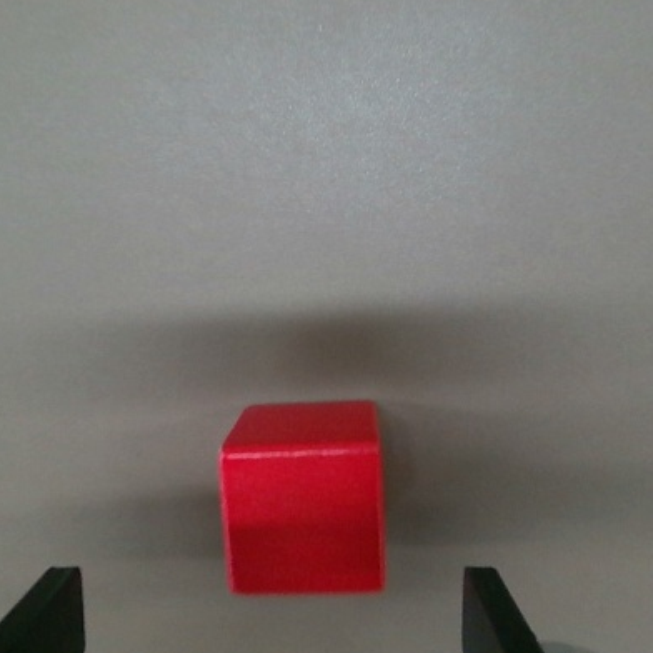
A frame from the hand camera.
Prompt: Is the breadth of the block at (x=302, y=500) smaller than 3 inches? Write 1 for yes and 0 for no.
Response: 1

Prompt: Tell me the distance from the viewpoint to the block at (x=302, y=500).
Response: roughly 196 millimeters

